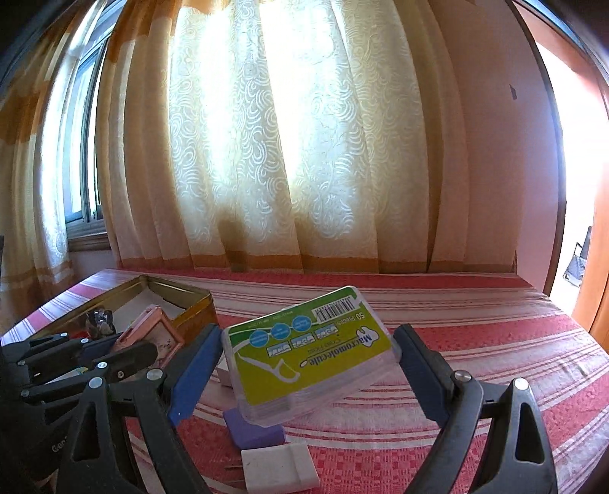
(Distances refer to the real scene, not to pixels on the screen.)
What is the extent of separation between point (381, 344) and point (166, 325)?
0.491 ft

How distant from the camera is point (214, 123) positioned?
16.21 inches

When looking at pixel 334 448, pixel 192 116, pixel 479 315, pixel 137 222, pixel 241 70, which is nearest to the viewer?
pixel 334 448

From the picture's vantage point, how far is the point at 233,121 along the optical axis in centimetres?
38.1

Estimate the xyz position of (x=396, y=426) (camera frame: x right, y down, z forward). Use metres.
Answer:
(0.074, 0.137, 0.148)

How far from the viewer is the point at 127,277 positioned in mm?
472

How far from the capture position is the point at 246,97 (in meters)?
0.338

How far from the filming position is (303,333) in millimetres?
105

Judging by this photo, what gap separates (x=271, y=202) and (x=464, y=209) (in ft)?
1.217

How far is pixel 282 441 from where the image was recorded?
0.461 ft

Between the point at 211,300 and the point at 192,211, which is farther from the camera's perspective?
the point at 192,211

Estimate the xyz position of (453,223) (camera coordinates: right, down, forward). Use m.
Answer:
(0.283, -0.075, 0.384)

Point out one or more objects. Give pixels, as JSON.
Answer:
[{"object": "clear floss-pick box", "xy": [310, 350]}]

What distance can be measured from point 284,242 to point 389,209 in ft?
0.691

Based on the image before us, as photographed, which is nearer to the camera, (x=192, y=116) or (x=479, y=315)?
(x=479, y=315)

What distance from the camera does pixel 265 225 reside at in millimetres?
437

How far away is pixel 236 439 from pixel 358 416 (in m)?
0.102

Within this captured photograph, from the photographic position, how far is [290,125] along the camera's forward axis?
0.382 m
